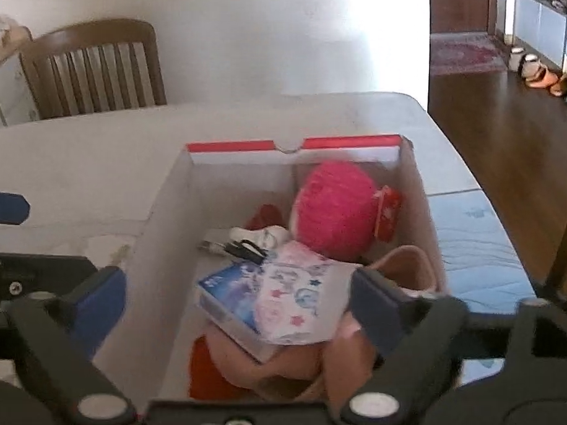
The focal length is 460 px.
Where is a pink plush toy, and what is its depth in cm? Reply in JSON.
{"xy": [334, 214], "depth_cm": 36.1}
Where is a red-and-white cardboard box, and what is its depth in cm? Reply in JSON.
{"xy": [217, 186], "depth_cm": 47.3}
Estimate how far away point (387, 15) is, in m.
1.348
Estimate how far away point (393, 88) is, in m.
1.480
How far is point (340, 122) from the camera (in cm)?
66.9
